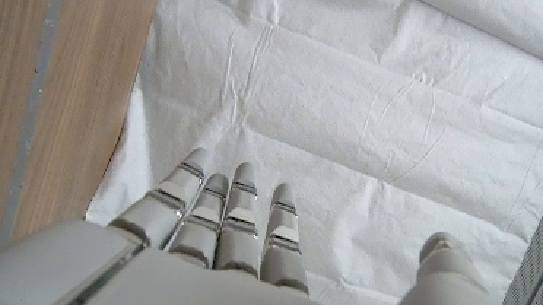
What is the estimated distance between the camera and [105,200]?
0.582m

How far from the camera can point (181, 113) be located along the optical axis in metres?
0.602

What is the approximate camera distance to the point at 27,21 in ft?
1.001

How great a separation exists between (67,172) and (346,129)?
17.49 inches

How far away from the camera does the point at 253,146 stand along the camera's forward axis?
0.606m

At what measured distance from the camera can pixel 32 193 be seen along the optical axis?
387 mm

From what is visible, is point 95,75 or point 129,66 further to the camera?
point 129,66

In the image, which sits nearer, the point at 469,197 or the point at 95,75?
the point at 95,75

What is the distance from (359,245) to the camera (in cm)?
63.3

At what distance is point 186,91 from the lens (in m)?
0.600

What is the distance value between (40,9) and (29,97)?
0.243 feet

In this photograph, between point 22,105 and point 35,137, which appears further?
point 35,137

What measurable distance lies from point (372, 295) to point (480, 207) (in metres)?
0.282

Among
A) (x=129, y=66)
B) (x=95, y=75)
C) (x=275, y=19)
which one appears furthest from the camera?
(x=275, y=19)

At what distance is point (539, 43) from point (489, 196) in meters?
0.280

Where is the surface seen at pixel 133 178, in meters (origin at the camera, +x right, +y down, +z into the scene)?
(-0.243, 0.047, 0.600)

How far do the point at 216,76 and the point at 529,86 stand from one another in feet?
1.966

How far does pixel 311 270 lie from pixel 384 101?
33.7cm

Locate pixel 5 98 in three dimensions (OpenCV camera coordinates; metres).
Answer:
(-0.224, -0.039, 0.303)

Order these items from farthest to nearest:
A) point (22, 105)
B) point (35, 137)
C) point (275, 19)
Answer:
point (275, 19) → point (35, 137) → point (22, 105)

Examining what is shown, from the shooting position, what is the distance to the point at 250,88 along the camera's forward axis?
1.963ft

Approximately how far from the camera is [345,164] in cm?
61.9

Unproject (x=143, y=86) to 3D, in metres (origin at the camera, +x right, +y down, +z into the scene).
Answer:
(-0.219, -0.101, 0.605)
